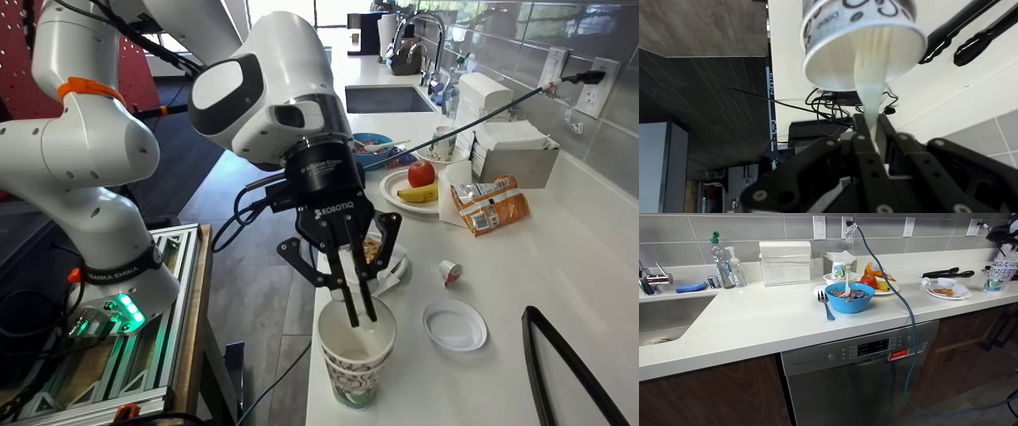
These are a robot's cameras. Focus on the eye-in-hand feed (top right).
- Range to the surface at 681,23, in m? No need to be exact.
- Approximately 1.27 m
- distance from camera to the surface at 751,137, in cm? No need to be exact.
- Approximately 361 cm
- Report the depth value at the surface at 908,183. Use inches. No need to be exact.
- Approximately 4 in
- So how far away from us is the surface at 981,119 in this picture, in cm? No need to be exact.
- Approximately 70 cm
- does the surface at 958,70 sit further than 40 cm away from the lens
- Yes
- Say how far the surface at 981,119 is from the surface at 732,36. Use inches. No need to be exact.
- Approximately 56 in
